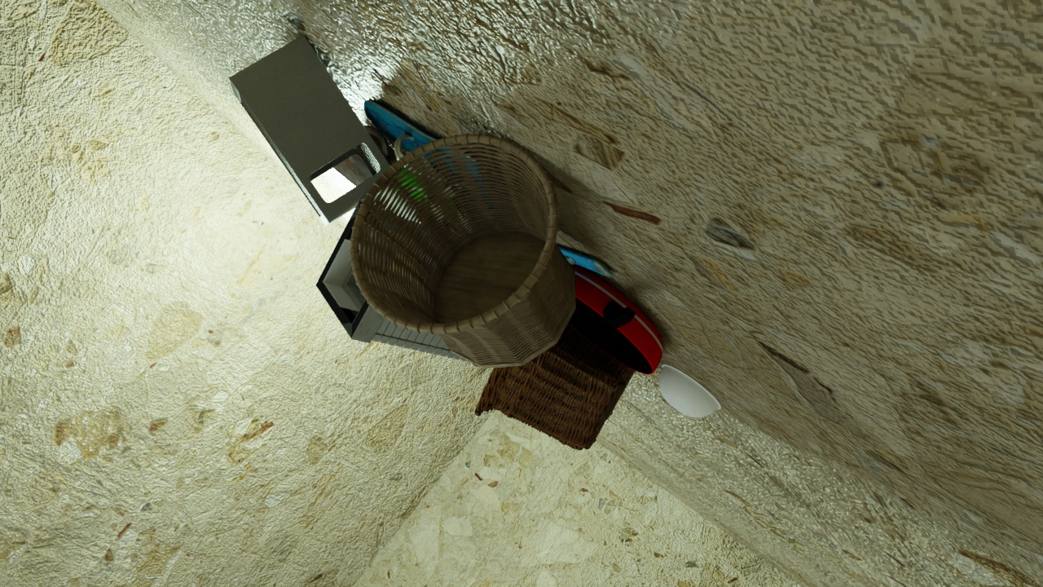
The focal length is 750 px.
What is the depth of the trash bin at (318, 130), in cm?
107.0
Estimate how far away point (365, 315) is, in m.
1.015
